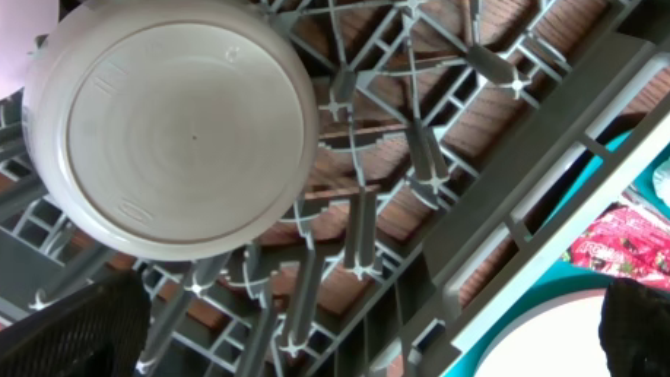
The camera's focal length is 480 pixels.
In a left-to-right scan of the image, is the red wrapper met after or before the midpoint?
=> after
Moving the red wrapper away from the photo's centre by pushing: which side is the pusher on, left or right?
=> left
